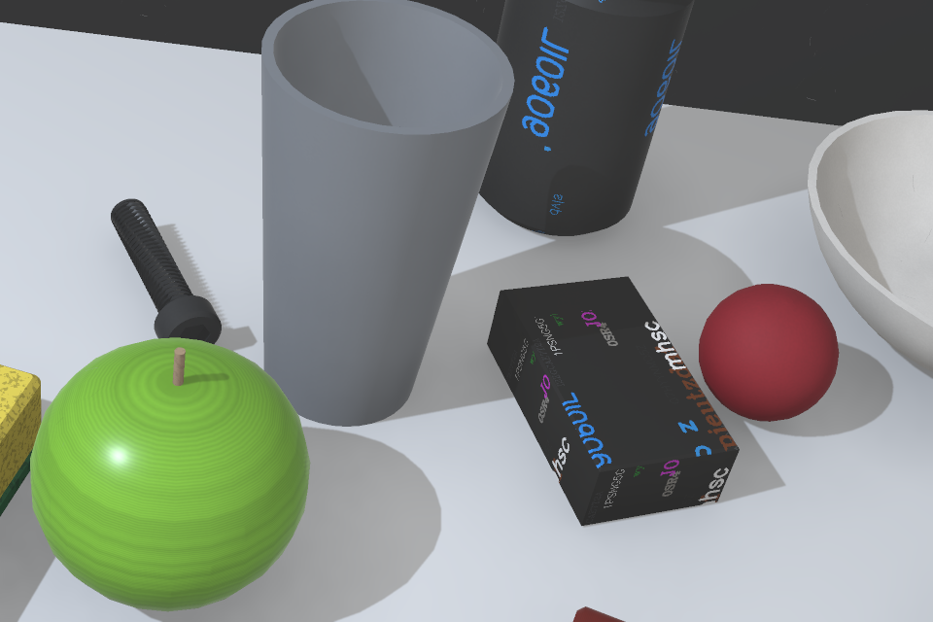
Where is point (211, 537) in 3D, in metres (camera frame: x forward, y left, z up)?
(0.341, 0.059, -0.052)

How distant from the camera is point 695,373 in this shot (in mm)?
481

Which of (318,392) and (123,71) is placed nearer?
(318,392)

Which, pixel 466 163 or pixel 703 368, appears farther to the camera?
pixel 703 368

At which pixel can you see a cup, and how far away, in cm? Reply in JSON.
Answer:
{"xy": [367, 192], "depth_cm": 37.0}

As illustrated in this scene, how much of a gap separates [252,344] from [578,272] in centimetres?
12.0

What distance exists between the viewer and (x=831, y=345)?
1.471ft

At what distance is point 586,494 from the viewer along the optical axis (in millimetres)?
416

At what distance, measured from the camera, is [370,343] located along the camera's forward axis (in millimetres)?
411

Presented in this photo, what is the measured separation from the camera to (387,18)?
1.332ft

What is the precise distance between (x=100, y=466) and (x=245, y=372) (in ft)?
0.141

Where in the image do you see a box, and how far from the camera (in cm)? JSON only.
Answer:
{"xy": [609, 399], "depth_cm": 42.8}

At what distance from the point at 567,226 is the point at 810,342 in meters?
0.106

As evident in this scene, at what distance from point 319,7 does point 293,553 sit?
14.6cm

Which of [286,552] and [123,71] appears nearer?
[286,552]

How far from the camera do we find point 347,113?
0.421 meters

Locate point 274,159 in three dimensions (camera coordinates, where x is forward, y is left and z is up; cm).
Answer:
(38.1, 4.9, 3.9)

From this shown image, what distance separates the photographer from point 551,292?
18.15 inches

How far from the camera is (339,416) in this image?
432 millimetres
